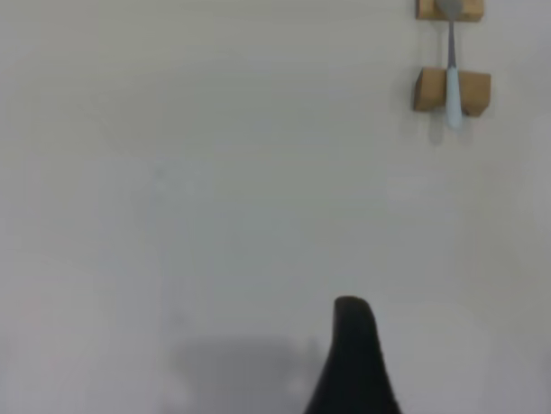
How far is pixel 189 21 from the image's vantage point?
21.84 inches

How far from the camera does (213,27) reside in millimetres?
551

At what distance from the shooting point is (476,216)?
48.7 cm

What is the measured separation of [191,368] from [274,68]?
28.8 centimetres

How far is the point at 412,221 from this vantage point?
48.9cm

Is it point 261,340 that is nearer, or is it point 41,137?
point 261,340

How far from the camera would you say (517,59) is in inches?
20.53

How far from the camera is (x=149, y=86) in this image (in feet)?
1.77

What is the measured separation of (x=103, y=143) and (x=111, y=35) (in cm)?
11.5

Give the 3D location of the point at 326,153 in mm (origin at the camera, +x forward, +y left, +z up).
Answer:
(510, -48, 49)

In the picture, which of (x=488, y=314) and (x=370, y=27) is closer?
(x=488, y=314)

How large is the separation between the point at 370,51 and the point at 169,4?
0.21m

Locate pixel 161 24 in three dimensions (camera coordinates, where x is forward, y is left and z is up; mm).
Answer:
(556, 113, 182)

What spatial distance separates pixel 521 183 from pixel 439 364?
175mm

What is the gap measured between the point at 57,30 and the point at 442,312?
1.501 ft

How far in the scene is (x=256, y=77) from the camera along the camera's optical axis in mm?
535

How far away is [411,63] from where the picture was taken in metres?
0.53

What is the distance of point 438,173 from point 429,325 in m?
0.14

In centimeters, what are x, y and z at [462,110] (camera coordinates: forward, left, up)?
(50.5, -16.9, 8.8)

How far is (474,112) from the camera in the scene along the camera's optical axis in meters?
0.50
